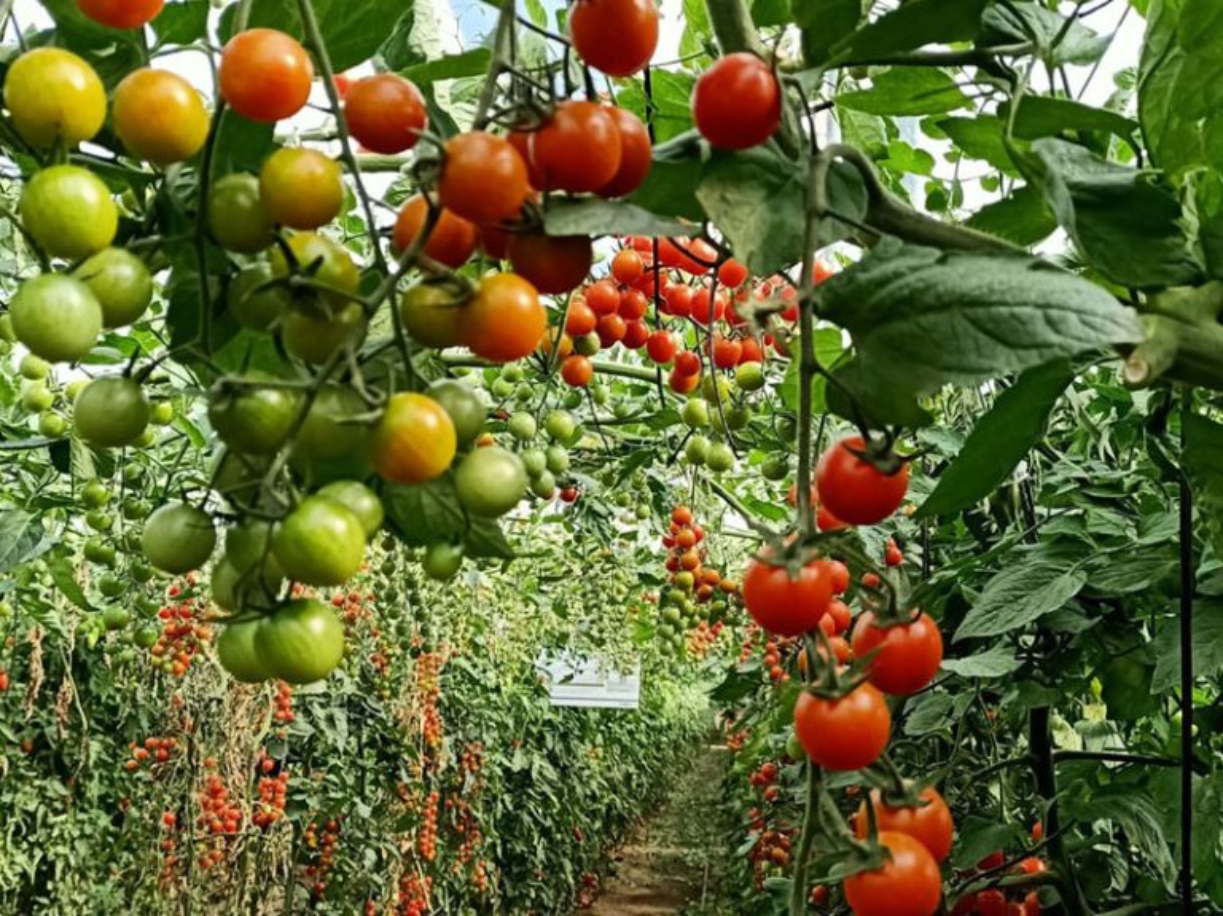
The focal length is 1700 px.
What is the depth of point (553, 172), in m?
0.519
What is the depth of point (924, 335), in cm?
52.7
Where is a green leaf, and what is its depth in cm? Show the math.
Position in the image: (965, 316)
Edges: (825, 313), (1137, 322)
Size in the image = √((1137 − 825)² + (322 − 313)²) = 312 px
True size ≈ 9.6 cm
Distance from the camera = focal length × true size ÷ size in the image = 1700 × 9.6 ÷ 312 = 52.3 cm
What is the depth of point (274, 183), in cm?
50.5
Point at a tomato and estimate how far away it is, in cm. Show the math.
Position in the image: (738, 102)
Edges: (725, 148), (750, 54)
Size in the image = √((750 − 725)² + (148 − 54)²) = 97 px
True size ≈ 3.0 cm
Distance from the camera = focal length × true size ÷ size in the image = 1700 × 3.0 ÷ 97 = 52.6 cm
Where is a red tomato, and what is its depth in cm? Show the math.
Position in the image: (843, 728)
Edges: (795, 730), (890, 725)
Size in the image = √((890 − 795)² + (730 − 725)²) = 95 px
True size ≈ 3.0 cm
Distance from the camera = focal length × true size ÷ size in the image = 1700 × 3.0 ÷ 95 = 53.7 cm
